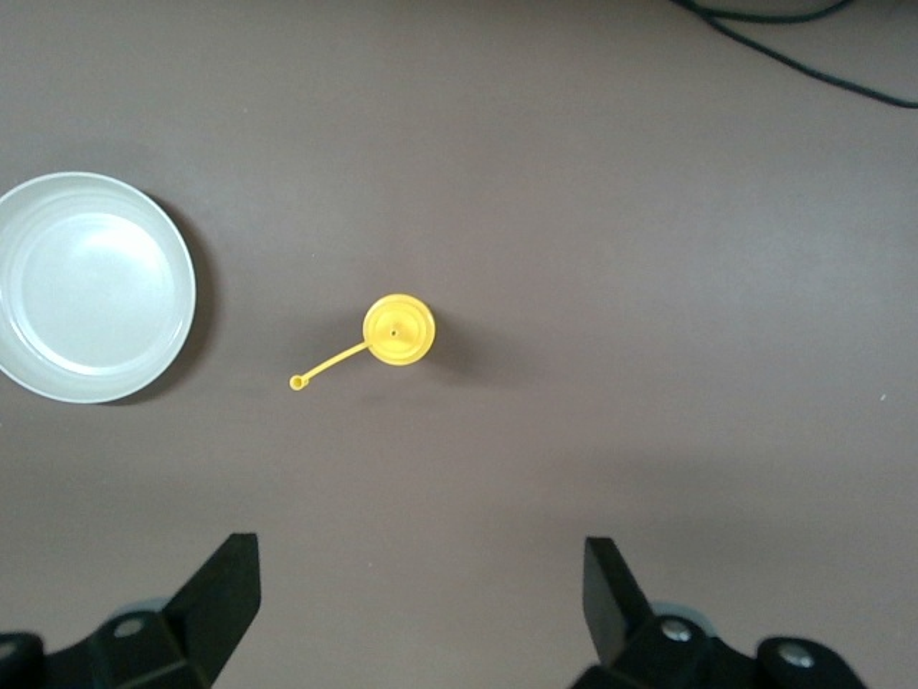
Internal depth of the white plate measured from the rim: 1.8 cm
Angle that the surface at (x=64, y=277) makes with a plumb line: 88°
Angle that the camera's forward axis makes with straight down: 3°
